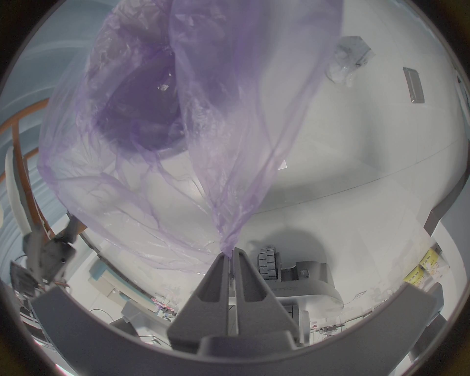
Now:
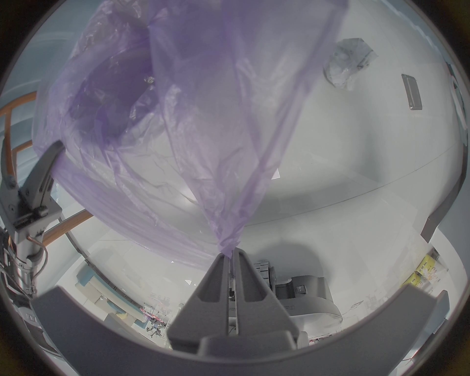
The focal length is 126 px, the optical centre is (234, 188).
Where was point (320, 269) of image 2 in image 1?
[323, 256]
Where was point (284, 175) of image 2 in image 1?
[290, 165]
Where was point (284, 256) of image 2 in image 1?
[289, 242]
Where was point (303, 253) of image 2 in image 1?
[307, 239]
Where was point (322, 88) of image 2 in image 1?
[324, 84]
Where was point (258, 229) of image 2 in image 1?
[265, 216]
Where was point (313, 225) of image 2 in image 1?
[316, 213]
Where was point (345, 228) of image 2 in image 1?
[347, 217]
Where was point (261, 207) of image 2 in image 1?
[268, 196]
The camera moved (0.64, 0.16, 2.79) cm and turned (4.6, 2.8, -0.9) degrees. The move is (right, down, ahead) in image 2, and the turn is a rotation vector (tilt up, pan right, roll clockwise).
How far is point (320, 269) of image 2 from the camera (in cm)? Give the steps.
Same point in image 1: (323, 256)
Lens distortion: too large to triangulate
Depth ≈ 38.0 cm
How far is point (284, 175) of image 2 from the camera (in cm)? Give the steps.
Same point in image 1: (290, 165)
Lens distortion: small
Corrected for the turn = (290, 165) rotated by (-4.6, -2.8, 0.9) degrees = (282, 176)
Disparity in x = 282 - 284 = -2 px, too small to triangulate
Depth ≈ 27.9 cm
